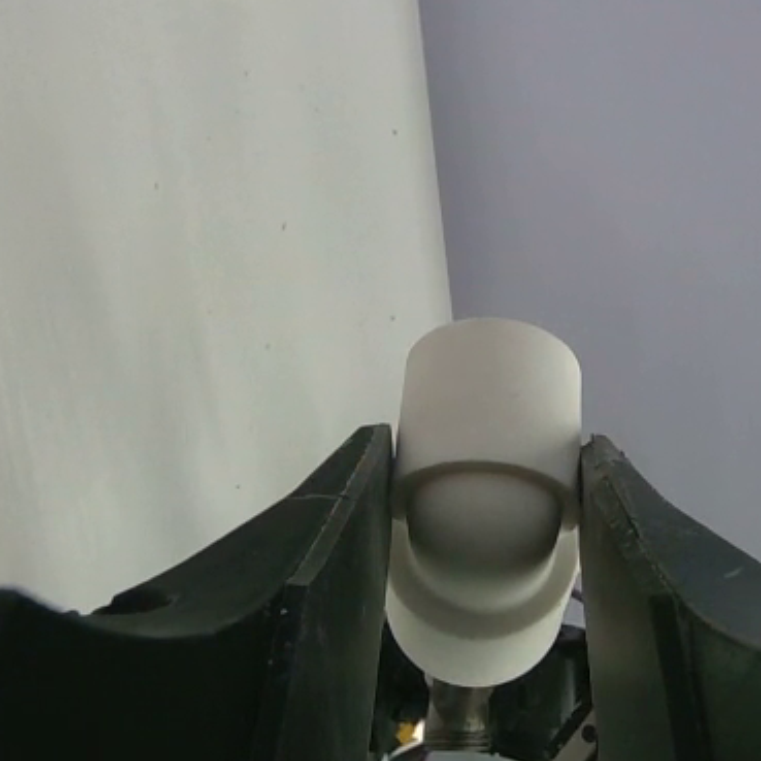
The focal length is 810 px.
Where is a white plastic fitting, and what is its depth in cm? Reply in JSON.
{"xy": [481, 561], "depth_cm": 13.1}
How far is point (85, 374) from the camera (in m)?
0.32
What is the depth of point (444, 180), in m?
0.80
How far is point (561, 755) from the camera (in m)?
0.29
